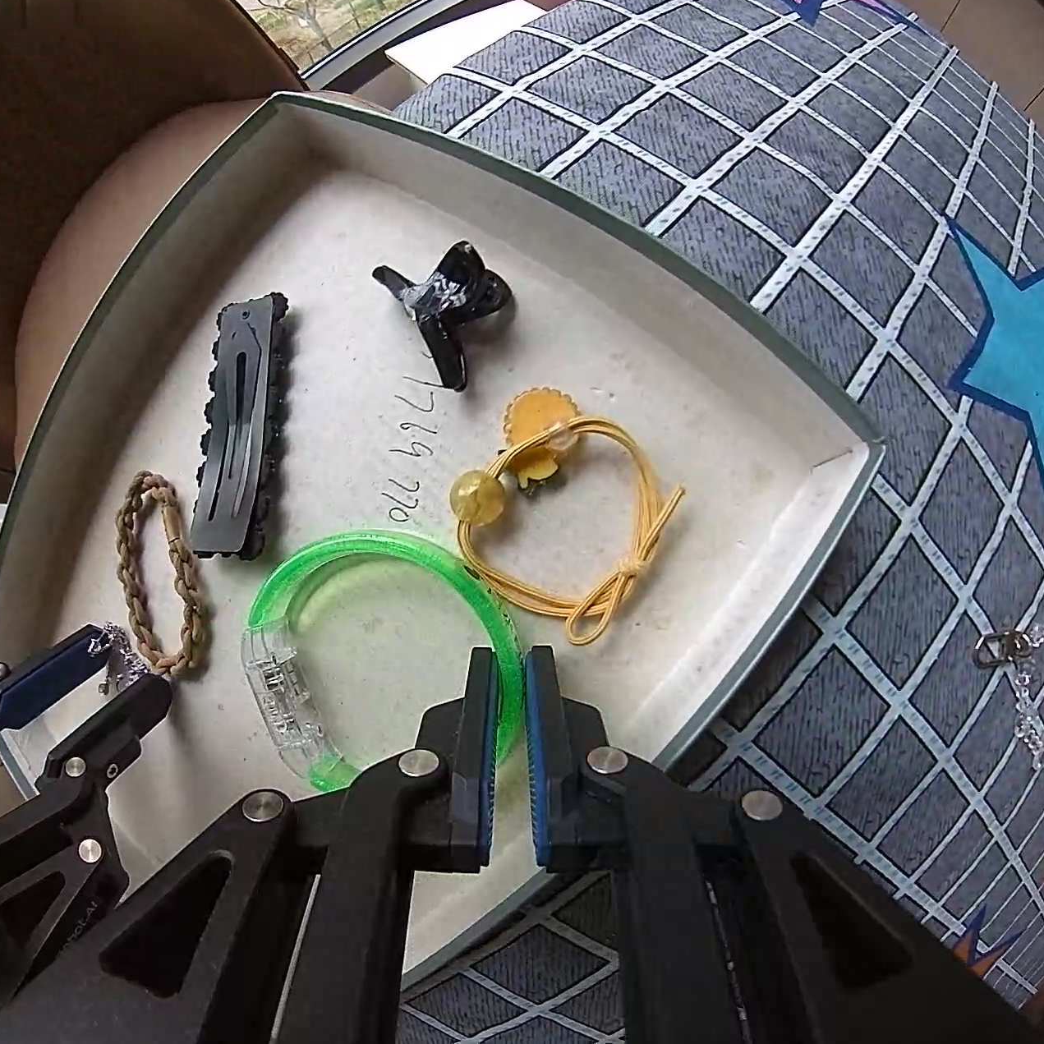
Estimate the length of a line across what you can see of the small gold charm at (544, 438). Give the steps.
Real size ≈ 2.3 cm
Endpoints: (534, 389), (552, 476)
Apparent size = √((552 − 534)² + (476 − 389)²) = 89 px
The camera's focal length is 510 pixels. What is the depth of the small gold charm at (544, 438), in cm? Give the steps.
Depth = focal length × real size / apparent size = 510 × 2.3 / 89 = 13.2 cm
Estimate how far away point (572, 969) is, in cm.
13.1
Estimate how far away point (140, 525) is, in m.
0.144
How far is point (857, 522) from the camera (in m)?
0.123
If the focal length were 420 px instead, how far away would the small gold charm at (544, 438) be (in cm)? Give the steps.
Depth = focal length × real size / apparent size = 420 × 2.3 / 89 = 10.9 cm
